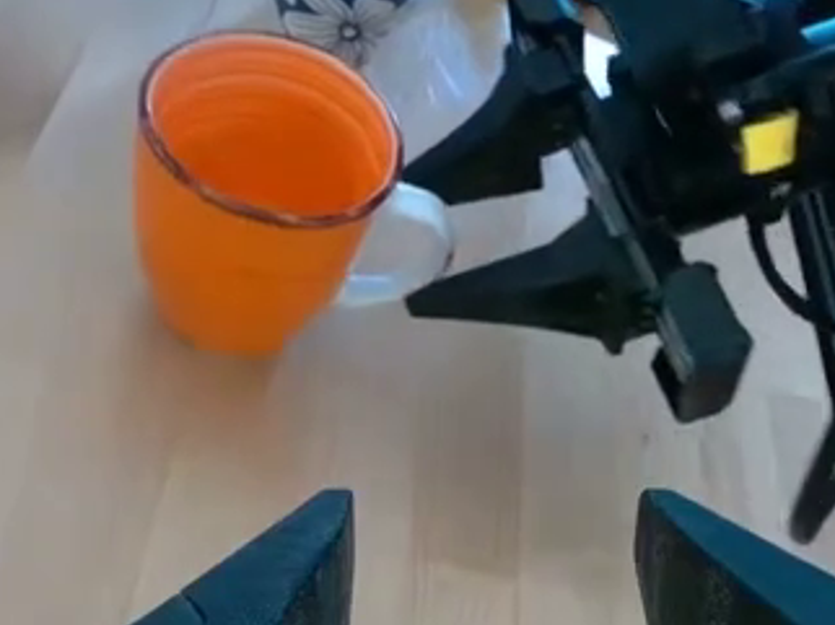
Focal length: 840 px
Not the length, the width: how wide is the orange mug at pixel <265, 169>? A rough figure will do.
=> about 10 centimetres
